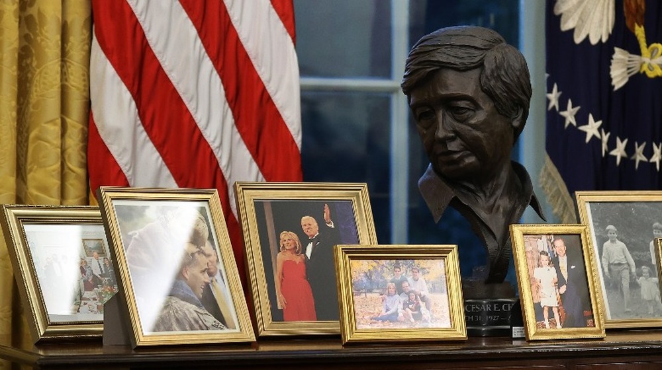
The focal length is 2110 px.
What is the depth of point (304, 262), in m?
4.168
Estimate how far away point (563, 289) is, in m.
4.133
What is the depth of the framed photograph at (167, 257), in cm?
379.5
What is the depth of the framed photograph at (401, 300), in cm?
393.9
